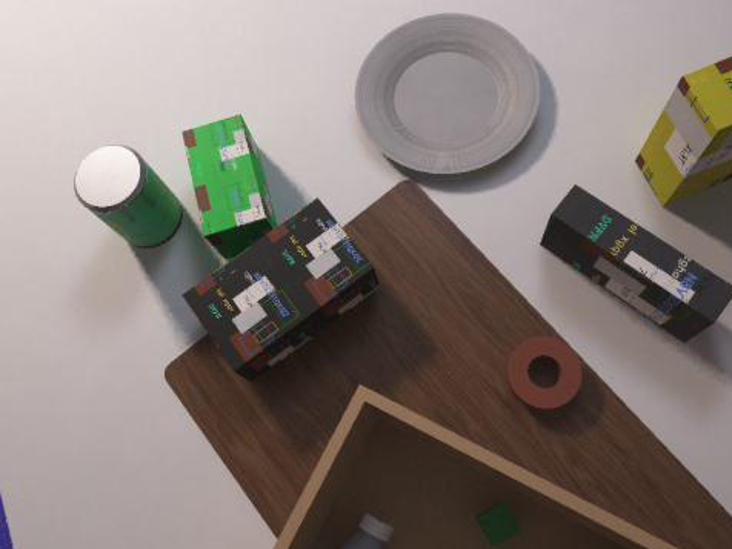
Query: please estimate depth for the box at (726, 119)
A) 58.0 cm
B) 29.4 cm
C) 14.9 cm
Result: A)
Query: Tell me how far into the scene point (578, 242) sits, measured from the camera.
A) 41.5 cm
B) 104.5 cm
C) 65.8 cm
D) 165.7 cm
Result: C)
Query: If I'm looking through this camera, how far away is the block at (497, 523)?
A) 61.7 cm
B) 129.5 cm
Result: A)
Query: How far is point (51, 0) from where the picture was taken?
A) 10.7 cm
B) 44.4 cm
C) 21.8 cm
D) 90.2 cm
Result: D)
